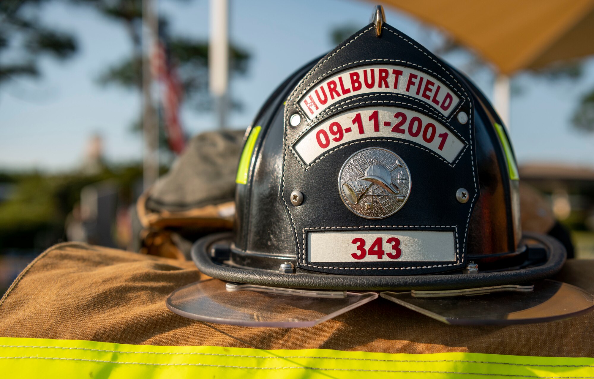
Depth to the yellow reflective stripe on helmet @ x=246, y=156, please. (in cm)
47.3 centimetres.
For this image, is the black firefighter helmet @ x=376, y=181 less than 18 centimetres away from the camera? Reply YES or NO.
NO.
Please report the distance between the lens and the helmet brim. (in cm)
40.6 centimetres.
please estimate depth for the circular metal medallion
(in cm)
39.2 centimetres.
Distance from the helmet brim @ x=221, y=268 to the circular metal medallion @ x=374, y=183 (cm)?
13.4 centimetres.
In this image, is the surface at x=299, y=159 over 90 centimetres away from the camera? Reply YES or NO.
NO.
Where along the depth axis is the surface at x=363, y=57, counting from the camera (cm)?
41.2 centimetres.
